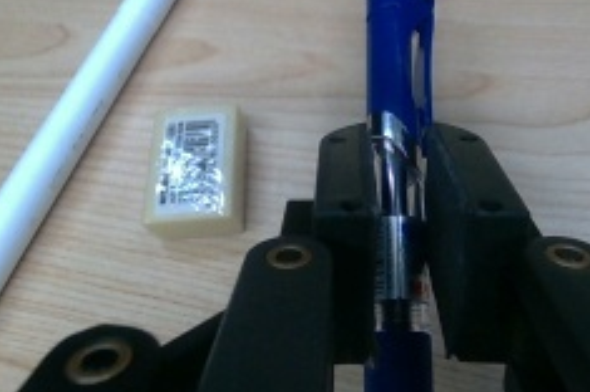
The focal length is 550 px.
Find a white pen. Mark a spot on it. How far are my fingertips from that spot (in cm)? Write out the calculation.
Where the fingertips would meet: at (386, 179), depth: about 11.2 cm
White pen: at (38, 179), depth: about 14.1 cm
Ahead = object depth - fingertip depth = 14.1 - 11.2 = 2.9 cm
Right of the fingertips: about -8.8 cm
Down from the fingertips: about 0.2 cm
Distance = sqrt(ahead^2 + right^2 + down^2) = sqrt(2.9^2 + (-8.8)^2 + 0.2^2) = 9.3 cm
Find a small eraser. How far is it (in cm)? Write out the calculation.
Pixel: (194, 169)
Opposite edges: (194, 109), (194, 234)
Span in the image = 234 - 109 = 125 px
Physical span: about 3.2 cm
Depth = focal length * physical span / span in the image = 550 * 3.2 / 125 = 14.1 cm
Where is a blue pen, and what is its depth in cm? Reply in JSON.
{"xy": [397, 61], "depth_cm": 11.3}
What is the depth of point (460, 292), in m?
0.076
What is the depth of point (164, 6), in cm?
17.1
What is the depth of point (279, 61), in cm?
16.4
